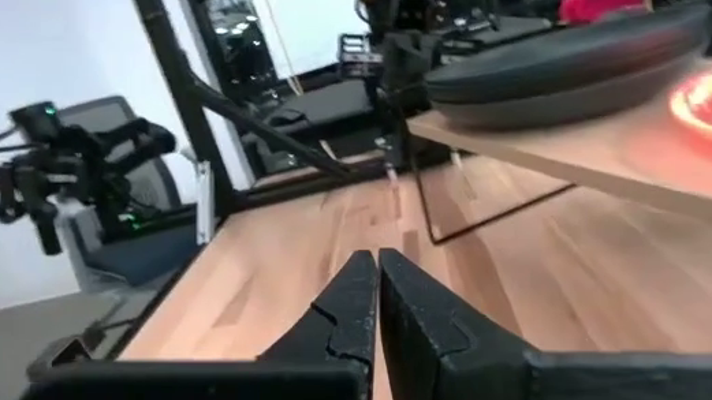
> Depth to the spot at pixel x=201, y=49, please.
368.7cm.
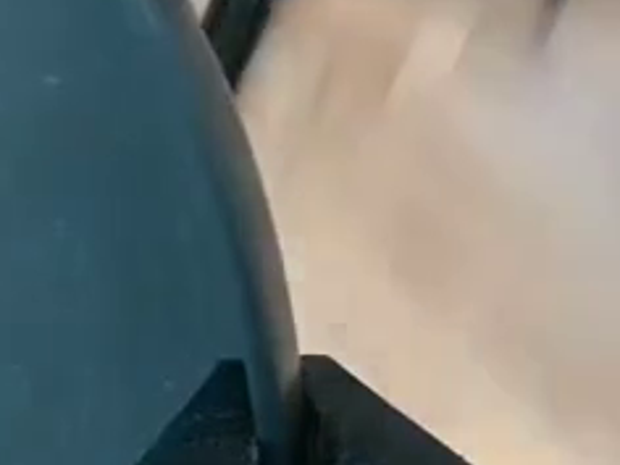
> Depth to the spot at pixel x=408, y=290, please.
45.7cm.
